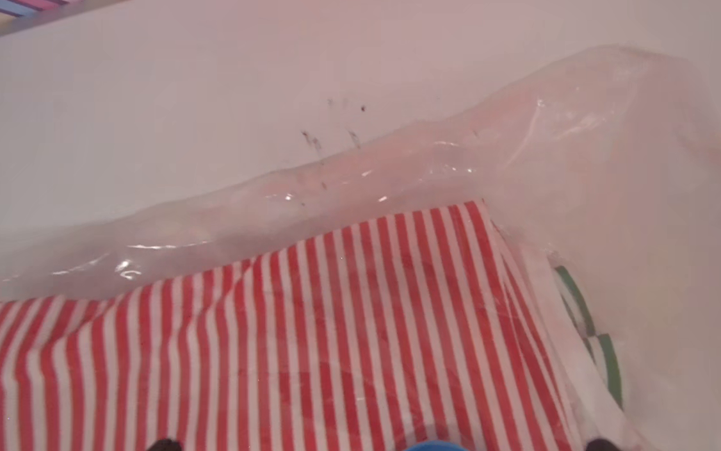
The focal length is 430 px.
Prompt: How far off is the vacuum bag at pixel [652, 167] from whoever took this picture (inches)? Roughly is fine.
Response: 10

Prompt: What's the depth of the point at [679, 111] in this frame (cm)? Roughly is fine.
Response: 26

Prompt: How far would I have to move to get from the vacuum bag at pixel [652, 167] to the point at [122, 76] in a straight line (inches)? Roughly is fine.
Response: 14

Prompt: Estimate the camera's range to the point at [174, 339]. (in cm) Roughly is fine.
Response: 22

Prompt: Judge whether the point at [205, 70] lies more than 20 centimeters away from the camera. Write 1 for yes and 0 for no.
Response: 1

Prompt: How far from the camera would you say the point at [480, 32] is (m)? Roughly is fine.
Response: 0.30

